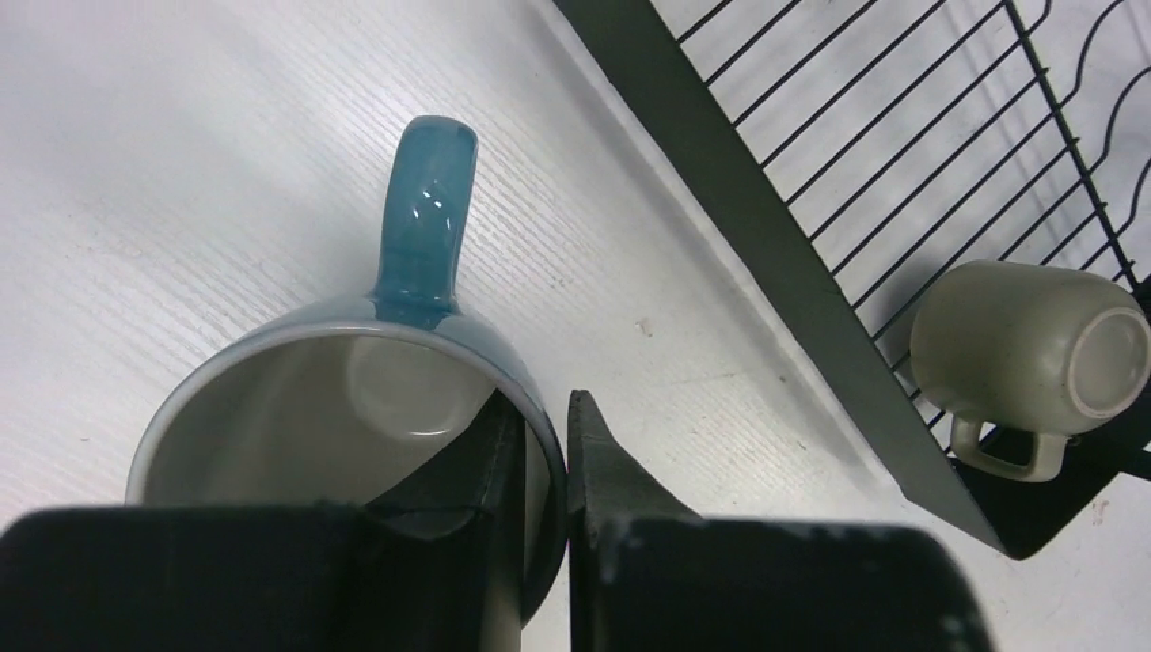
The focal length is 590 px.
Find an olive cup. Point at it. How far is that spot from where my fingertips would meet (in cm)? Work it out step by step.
Where the fingertips would meet: pixel (552, 400), depth ≈ 14.9 cm
Olive cup: pixel (1032, 353), depth ≈ 20.0 cm
Forward = object depth − fingertip depth = 20.0 − 14.9 = 5.1 cm
Right of the fingertips ≈ 16.4 cm
Down from the fingertips ≈ -1.0 cm
Straight-line distance = √(forward² + right² + down²) = √(5.1² + 16.4² + (-1.0)²) = 17.2 cm
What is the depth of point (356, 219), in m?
0.201
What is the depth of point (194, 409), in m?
0.120
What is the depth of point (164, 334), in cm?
19.0
